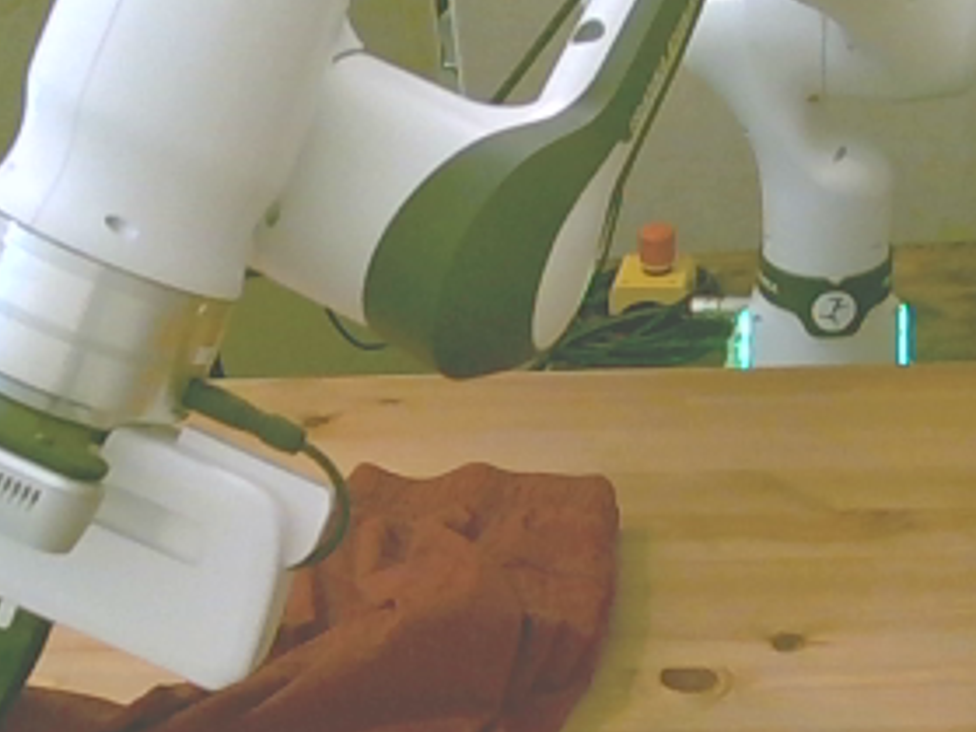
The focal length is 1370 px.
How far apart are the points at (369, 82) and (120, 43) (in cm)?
11.2
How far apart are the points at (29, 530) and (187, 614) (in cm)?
6.1
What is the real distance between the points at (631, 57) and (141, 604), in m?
0.280
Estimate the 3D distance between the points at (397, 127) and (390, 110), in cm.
1.0
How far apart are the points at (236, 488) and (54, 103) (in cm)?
13.5
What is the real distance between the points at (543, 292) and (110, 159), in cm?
15.6
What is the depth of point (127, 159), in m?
0.427
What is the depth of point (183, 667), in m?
0.479
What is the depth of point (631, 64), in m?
0.545
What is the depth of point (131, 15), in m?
0.418
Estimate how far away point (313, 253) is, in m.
0.503
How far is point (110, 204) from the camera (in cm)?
43.1
